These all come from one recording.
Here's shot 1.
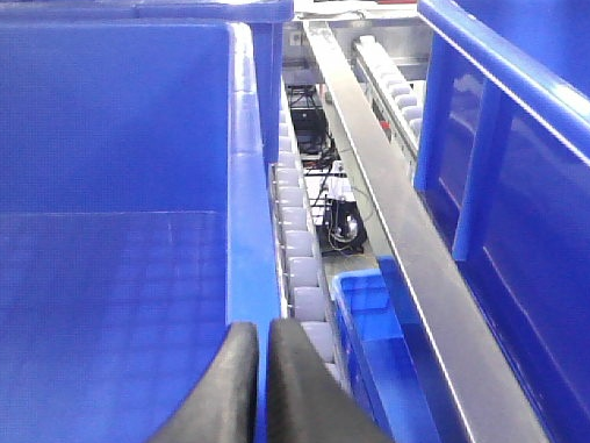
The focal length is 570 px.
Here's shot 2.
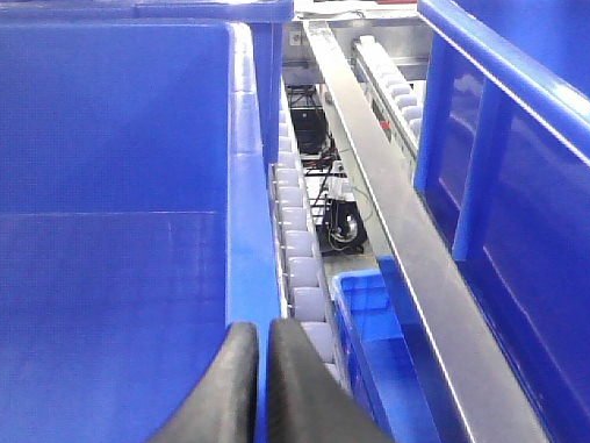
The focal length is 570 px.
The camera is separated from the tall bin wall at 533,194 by 32.4 cm.
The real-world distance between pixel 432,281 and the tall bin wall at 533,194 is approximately 7.7 cm.
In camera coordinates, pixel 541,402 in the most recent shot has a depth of 31.9 cm.
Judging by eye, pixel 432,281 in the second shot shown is 35.6 cm from the camera.
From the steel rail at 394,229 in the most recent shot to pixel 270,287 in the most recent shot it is 24.5 cm.
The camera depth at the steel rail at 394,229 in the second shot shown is 40.3 cm.
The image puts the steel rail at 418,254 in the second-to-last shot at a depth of 37.9 cm.
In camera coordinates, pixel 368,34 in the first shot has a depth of 93.9 cm.
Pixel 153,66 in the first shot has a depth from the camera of 39.7 cm.
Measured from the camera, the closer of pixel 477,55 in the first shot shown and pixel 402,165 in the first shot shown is pixel 477,55 in the first shot shown.
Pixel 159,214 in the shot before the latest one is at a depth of 45.8 cm.
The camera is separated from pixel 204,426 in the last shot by 7.7 cm.
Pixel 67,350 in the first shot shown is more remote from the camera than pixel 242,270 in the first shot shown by 16.4 cm.
